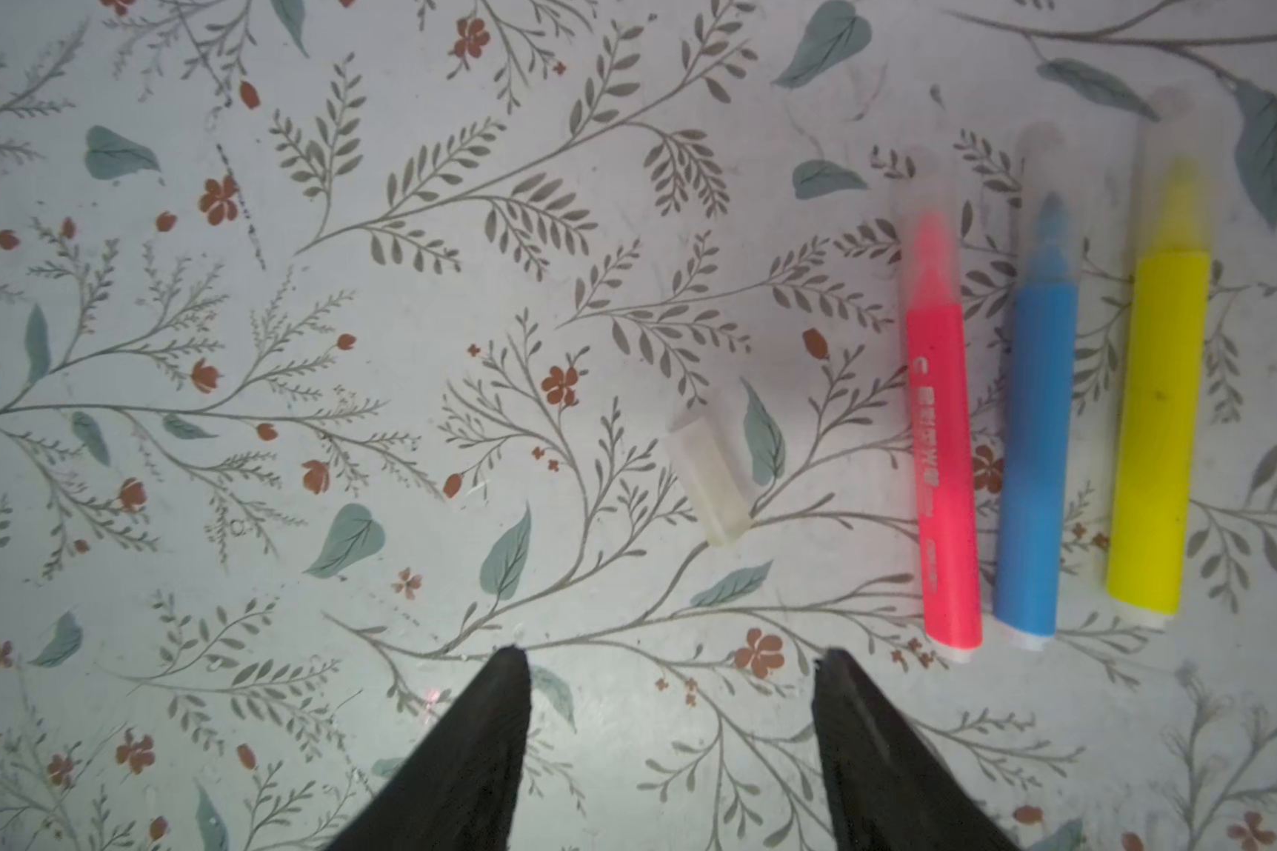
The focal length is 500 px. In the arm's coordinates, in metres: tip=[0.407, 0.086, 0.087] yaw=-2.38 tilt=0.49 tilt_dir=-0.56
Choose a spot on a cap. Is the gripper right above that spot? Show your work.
Cap: at (709, 479)
Spot straight below the gripper: (695, 556)
Offset right in the picture ≈ 0.005 m
Offset up in the picture ≈ 0.026 m
Picture right, in the arm's axes = (cos(yaw), sin(yaw)) = (cos(-2.38), sin(-2.38)) = (-0.724, -0.690)
Picture up, in the arm's axes = (-sin(yaw), cos(yaw)) = (0.690, -0.724)
Move = offset right × picture right + offset up × picture up = 0.005 × (-0.724, -0.690) + 0.026 × (0.690, -0.724) = (0.014, -0.022) m
Target = tip + move = (0.407, 0.086) + (0.014, -0.022) = (0.421, 0.064) m
Length of the move = √(0.014² + (-0.022)²) = 0.026 m
Lined up (within 0.02 m)? 0.026 ≥ 0.02, so no
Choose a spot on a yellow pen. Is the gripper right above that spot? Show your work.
Yellow pen: at (1155, 424)
Spot straight below the gripper: (695, 556)
Offset right in the picture ≈ 0.128 m
Offset up in the picture ≈ 0.042 m
Picture right, in the arm's axes = (cos(yaw), sin(yaw)) = (cos(-2.38), sin(-2.38)) = (-0.724, -0.690)
Picture up, in the arm's axes = (-sin(yaw), cos(yaw)) = (0.690, -0.724)
Move = offset right × picture right + offset up × picture up = 0.128 × (-0.724, -0.690) + 0.042 × (0.690, -0.724) = (-0.064, -0.119) m
Target = tip + move = (0.407, 0.086) + (-0.064, -0.119) = (0.343, -0.033) m
Length of the move = √((-0.064)² + (-0.119)²) = 0.135 m
Lined up (within 0.02 m)? 0.135 ≥ 0.02, so no
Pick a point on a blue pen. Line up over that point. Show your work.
Blue pen: at (1035, 455)
Spot straight below the gripper: (695, 556)
Offset right in the picture ≈ 0.098 m
Offset up in the picture ≈ 0.034 m
Picture right, in the arm's axes = (cos(yaw), sin(yaw)) = (cos(-2.38), sin(-2.38)) = (-0.724, -0.690)
Picture up, in the arm's axes = (-sin(yaw), cos(yaw)) = (0.690, -0.724)
Move = offset right × picture right + offset up × picture up = 0.098 × (-0.724, -0.690) + 0.034 × (0.690, -0.724) = (-0.047, -0.092) m
Target = tip + move = (0.407, 0.086) + (-0.047, -0.092) = (0.360, -0.006) m
Length of the move = √((-0.047)² + (-0.092)²) = 0.103 m
Lined up before moving (within 0.02 m)? 0.103 ≥ 0.02, so no
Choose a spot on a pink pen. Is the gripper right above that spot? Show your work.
Pink pen: at (942, 463)
Spot straight below the gripper: (695, 556)
Offset right in the picture ≈ 0.073 m
Offset up in the picture ≈ 0.031 m
Picture right, in the arm's axes = (cos(yaw), sin(yaw)) = (cos(-2.38), sin(-2.38)) = (-0.724, -0.690)
Picture up, in the arm's axes = (-sin(yaw), cos(yaw)) = (0.690, -0.724)
Move = offset right × picture right + offset up × picture up = 0.073 × (-0.724, -0.690) + 0.031 × (0.690, -0.724) = (-0.031, -0.073) m
Target = tip + move = (0.407, 0.086) + (-0.031, -0.073) = (0.376, 0.013) m
Length of the move = √((-0.031)² + (-0.073)²) = 0.079 m
Lined up (within 0.02 m)? 0.079 ≥ 0.02, so no
